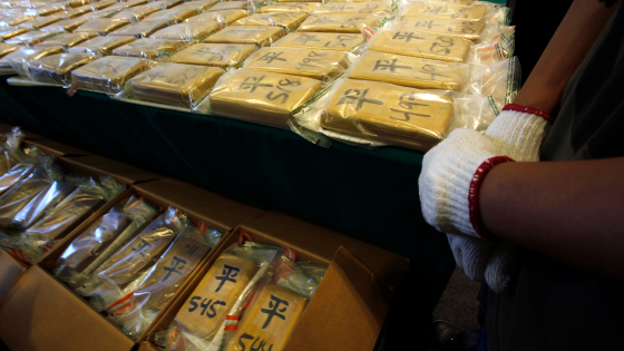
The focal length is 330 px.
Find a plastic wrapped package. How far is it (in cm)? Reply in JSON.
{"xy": [164, 280], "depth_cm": 54.5}
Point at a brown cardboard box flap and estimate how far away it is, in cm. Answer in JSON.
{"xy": [329, 244], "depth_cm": 55.6}
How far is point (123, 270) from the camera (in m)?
0.570
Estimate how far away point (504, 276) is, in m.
0.326
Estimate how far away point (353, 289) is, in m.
0.454
